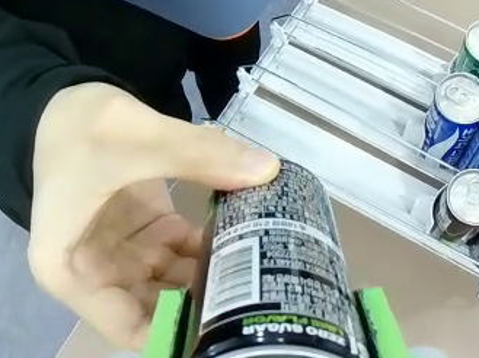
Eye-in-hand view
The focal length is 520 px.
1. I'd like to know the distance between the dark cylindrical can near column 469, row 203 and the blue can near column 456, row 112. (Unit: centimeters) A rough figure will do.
8 centimeters
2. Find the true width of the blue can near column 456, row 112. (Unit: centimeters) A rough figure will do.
5 centimeters
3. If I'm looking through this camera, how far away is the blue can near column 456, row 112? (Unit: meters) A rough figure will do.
0.45 meters
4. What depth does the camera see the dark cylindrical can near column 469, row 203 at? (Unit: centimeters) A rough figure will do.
44 centimeters
